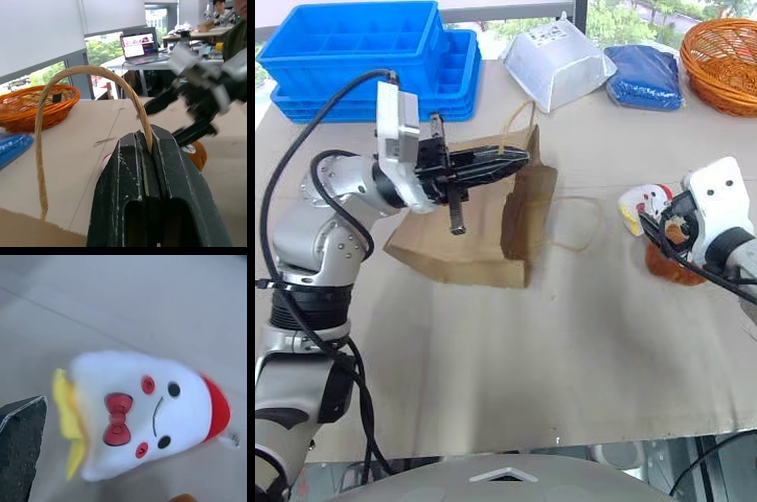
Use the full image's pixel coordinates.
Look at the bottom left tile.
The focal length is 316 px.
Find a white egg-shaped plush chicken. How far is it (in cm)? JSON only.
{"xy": [143, 413], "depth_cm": 16.0}
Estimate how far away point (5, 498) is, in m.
0.071
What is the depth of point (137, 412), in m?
0.159
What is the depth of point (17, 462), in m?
0.079
